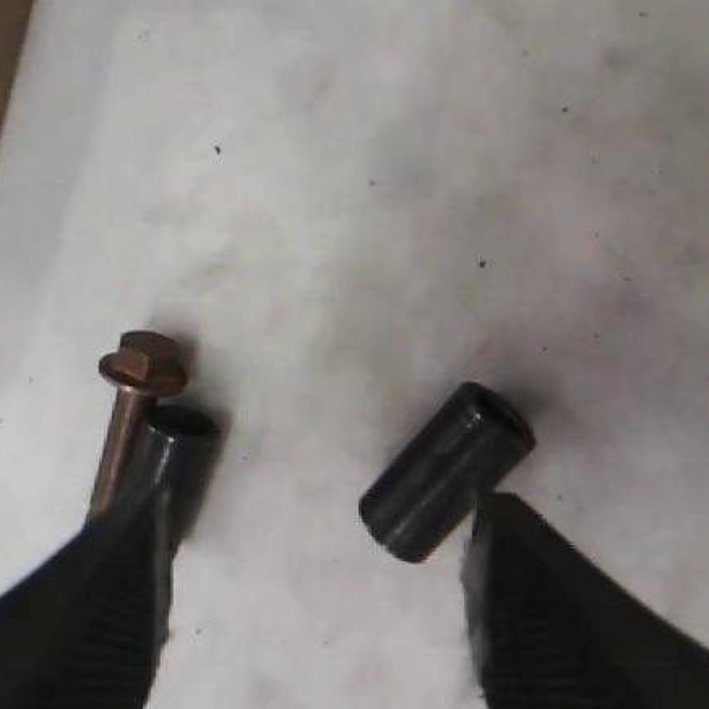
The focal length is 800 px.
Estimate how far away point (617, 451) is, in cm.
14.9
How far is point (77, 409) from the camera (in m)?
0.21
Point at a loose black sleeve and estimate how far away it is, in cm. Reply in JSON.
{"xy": [450, 472], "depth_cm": 14.8}
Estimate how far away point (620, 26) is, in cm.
14.2
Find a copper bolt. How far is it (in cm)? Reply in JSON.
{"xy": [128, 404], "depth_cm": 18.0}
